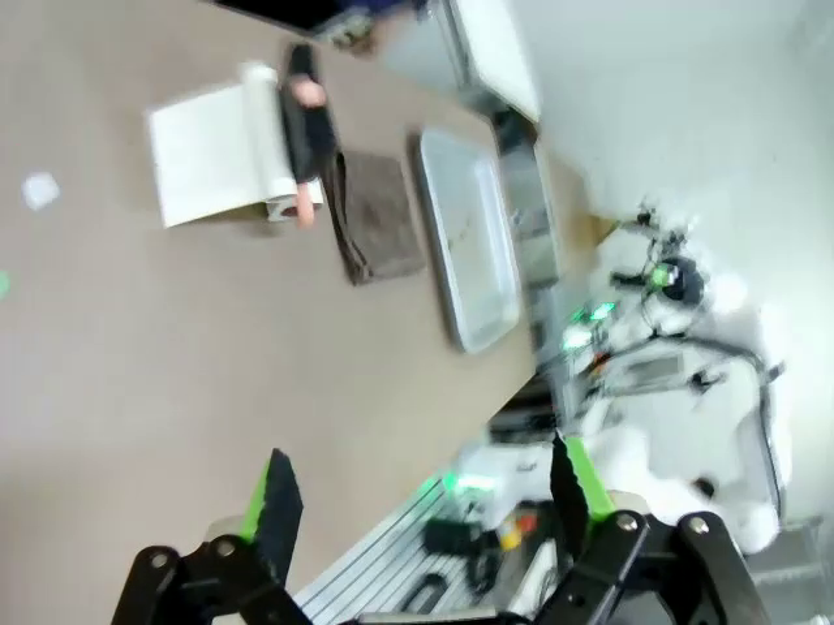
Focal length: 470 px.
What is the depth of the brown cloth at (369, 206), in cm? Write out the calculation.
Physical size ≈ 16.4 cm
Edges: (356, 152), (387, 278)
Size in the image = √((387 − 356)² + (278 − 152)²) = 130 px
Distance = focal length × physical size / size in the image = 470 × 16.4 / 130 = 59.3 cm
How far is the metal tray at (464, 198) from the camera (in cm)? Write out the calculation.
Physical size ≈ 37.7 cm
Edges: (453, 135), (492, 344)
Size in the image = √((492 − 453)² + (344 − 135)²) = 213 px
Distance = focal length × physical size / size in the image = 470 × 37.7 / 213 = 83.2 cm
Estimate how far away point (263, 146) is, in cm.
31.9
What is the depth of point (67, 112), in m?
0.25
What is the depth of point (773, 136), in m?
2.58
